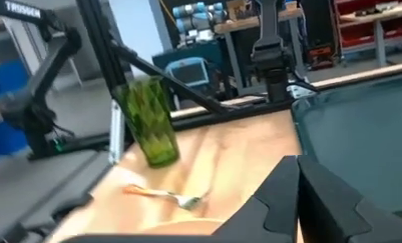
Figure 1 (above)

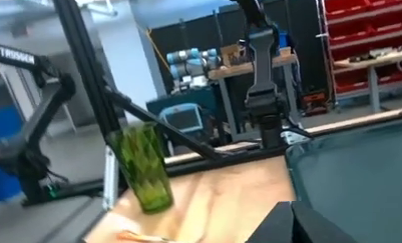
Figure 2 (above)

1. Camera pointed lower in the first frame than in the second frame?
Yes.
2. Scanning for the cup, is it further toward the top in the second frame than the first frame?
No.
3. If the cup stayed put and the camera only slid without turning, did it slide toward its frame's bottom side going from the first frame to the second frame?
No.
